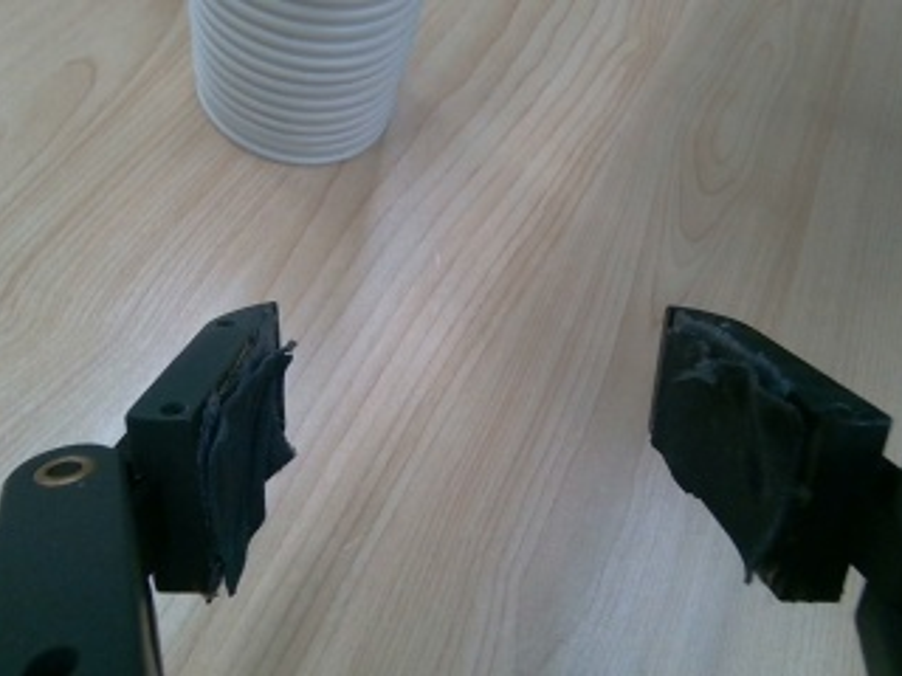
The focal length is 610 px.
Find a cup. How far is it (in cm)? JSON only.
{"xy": [297, 60], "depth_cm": 17.5}
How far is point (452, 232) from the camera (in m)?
0.22
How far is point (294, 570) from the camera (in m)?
0.16
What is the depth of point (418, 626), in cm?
15.9
